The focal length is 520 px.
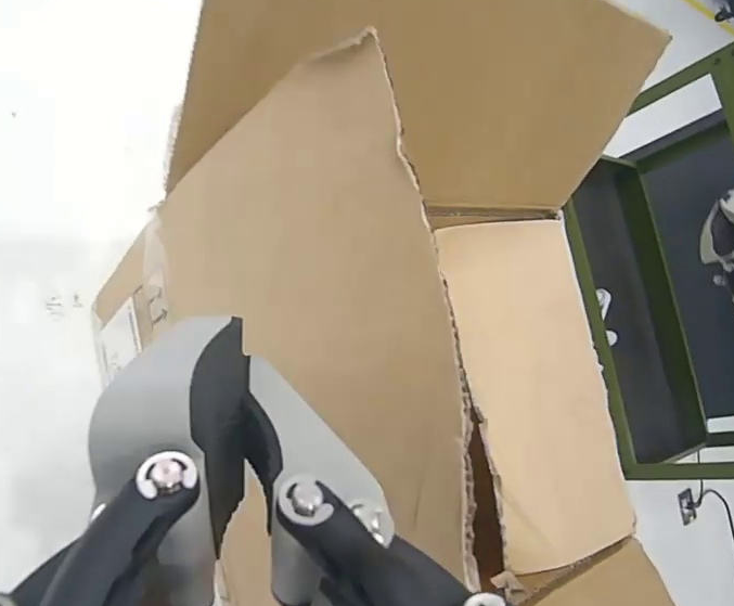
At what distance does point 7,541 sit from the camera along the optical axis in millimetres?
260

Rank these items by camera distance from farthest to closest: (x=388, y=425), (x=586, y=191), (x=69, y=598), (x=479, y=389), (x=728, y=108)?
(x=586, y=191) → (x=728, y=108) → (x=479, y=389) → (x=388, y=425) → (x=69, y=598)

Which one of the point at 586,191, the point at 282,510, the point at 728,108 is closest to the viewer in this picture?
the point at 282,510

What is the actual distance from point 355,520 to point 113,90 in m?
0.418

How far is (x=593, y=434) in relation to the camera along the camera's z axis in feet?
1.264

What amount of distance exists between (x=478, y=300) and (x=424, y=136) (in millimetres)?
118

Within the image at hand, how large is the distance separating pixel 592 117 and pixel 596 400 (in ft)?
0.612

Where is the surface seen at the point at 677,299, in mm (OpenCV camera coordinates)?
(688, -3, 1324)

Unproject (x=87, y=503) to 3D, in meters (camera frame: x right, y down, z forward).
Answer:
(-0.178, 0.129, 0.296)

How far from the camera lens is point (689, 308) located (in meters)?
1.314

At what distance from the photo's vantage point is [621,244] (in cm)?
130.0

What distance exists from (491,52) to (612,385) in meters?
0.919

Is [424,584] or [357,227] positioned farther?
[357,227]

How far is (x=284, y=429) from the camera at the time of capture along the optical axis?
101 millimetres

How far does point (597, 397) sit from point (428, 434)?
1.022ft

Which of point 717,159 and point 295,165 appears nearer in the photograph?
point 295,165

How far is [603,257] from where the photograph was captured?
1.217 m

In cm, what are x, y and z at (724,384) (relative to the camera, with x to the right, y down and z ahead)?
(76.9, 18.0, 126.6)

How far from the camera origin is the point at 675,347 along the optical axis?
1277 millimetres

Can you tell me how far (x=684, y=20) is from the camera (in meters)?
3.724

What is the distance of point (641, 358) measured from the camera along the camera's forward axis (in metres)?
1.227

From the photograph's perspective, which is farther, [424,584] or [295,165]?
[295,165]

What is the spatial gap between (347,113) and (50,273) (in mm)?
277
